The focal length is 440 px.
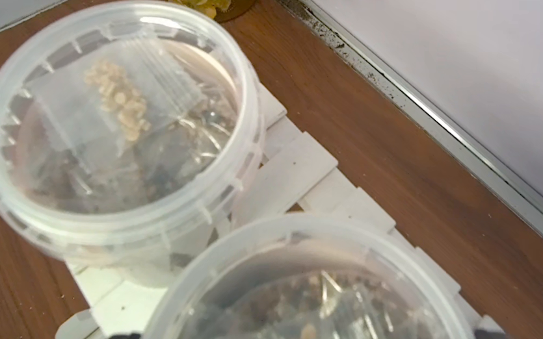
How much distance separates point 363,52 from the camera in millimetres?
593

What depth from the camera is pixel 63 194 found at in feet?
0.331

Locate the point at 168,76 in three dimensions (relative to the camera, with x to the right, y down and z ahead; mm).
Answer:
(-27, -24, 117)

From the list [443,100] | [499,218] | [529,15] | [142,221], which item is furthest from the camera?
[443,100]

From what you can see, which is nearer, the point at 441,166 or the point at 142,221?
the point at 142,221

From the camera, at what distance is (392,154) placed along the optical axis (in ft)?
1.702

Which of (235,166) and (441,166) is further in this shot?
(441,166)

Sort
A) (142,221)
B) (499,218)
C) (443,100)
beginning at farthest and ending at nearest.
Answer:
(443,100)
(499,218)
(142,221)

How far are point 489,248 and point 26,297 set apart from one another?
0.463 meters

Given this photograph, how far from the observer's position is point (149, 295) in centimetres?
16.3

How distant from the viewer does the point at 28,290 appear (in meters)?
0.445

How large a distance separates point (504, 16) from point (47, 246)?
43.5 centimetres

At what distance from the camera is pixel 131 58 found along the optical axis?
0.119 m

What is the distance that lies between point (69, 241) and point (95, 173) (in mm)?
15

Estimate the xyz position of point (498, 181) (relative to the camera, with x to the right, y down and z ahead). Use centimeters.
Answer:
(26.6, 1.1, 50.4)

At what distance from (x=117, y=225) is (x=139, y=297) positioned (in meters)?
0.076

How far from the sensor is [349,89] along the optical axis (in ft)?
1.853

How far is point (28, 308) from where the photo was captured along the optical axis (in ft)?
1.435

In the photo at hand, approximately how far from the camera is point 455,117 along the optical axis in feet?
1.758

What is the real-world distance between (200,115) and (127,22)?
36 millimetres

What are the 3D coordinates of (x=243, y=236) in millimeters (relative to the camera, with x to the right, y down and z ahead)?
(-5, 12, 94)

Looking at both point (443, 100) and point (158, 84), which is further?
point (443, 100)

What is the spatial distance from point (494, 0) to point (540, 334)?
30.1 centimetres
